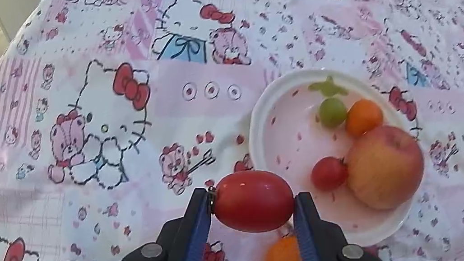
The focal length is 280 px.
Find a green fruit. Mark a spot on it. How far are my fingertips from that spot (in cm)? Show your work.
Where the fingertips would meet: pixel (250, 200), depth ≈ 13.1 cm
Green fruit: pixel (331, 112), depth ≈ 28.9 cm
Forward = object depth - fingertip depth = 28.9 - 13.1 = 15.8 cm
Right of the fingertips ≈ 8.7 cm
Down from the fingertips ≈ -5.2 cm
Straight-line distance = √(forward² + right² + down²) = √(15.8² + 8.7² + (-5.2)²) = 18.8 cm
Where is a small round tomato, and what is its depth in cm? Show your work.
Pixel: (328, 174)
Opposite edges: (311, 182), (346, 165)
Span in pixels = √((346 - 311)² + (182 - 165)²) = 39 px
True span ≈ 3.7 cm
Distance = focal length × true span / span in pixels = 280 × 3.7 / 39 = 26.6 cm
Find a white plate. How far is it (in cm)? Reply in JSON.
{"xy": [272, 150], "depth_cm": 26.9}
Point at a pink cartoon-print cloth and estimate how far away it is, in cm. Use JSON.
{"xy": [114, 109], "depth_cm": 24.2}
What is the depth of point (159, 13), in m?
0.305
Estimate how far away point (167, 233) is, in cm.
8.9
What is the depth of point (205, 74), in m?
0.278
